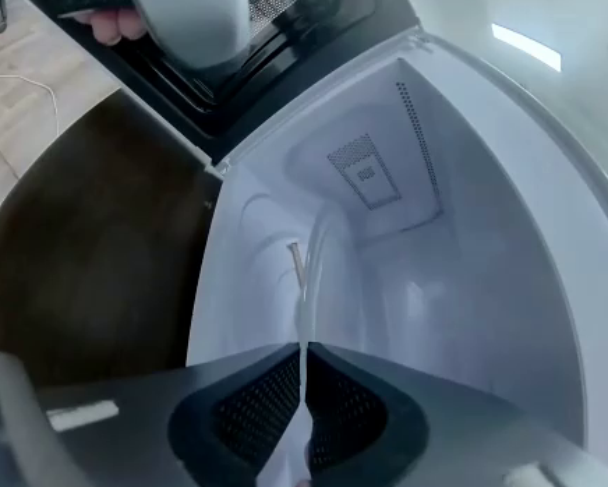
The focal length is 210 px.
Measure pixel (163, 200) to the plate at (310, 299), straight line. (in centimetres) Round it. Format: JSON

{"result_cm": 18}

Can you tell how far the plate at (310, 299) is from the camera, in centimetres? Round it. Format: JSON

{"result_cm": 24}

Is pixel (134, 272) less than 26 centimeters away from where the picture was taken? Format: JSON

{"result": true}

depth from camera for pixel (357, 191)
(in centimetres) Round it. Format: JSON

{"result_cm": 29}

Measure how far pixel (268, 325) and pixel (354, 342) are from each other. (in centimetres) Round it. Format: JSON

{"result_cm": 15}

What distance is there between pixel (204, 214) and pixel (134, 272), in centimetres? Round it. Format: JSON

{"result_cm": 9}

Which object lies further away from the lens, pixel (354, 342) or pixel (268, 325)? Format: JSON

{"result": "pixel (354, 342)"}

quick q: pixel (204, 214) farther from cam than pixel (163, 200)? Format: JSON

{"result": true}

